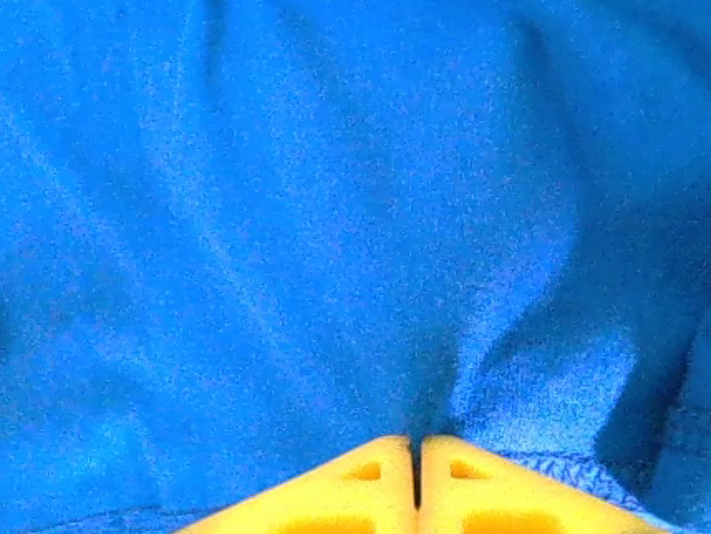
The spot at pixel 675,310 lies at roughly 12.1 cm from the camera.
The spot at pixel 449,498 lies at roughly 7.3 cm from the camera.
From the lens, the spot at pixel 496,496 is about 7.3 cm away.
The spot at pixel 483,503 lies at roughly 7.2 cm from the camera.
